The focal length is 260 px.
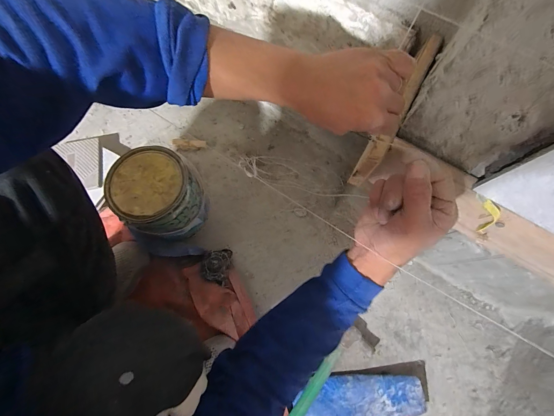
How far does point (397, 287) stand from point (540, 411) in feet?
0.980

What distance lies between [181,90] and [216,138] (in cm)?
56.4

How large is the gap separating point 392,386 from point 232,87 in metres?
0.649

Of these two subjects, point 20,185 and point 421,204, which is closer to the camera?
point 421,204

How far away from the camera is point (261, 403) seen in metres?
0.273

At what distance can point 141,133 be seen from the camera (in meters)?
0.785

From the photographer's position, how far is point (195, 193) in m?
0.576

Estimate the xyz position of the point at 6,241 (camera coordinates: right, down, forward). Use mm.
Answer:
(-335, 42, 325)

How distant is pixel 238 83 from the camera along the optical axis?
0.745 ft

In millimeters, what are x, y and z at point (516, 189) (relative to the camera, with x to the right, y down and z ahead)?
(248, -19, 271)

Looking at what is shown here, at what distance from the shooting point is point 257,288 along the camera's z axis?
644mm

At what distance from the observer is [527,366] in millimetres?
517

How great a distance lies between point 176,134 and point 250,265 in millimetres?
454

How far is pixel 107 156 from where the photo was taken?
2.346 ft

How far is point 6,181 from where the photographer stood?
0.314 m

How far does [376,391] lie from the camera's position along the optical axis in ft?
1.826

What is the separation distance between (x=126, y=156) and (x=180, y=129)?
0.280 metres

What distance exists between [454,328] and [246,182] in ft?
2.038

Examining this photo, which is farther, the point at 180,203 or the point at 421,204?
the point at 180,203

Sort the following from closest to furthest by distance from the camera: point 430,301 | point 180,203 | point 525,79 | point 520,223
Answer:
1. point 525,79
2. point 520,223
3. point 180,203
4. point 430,301

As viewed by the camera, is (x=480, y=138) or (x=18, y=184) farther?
(x=18, y=184)

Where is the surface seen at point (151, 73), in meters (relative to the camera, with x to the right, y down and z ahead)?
(-0.096, -0.103, 0.200)

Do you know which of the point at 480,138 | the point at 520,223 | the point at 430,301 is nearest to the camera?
the point at 480,138
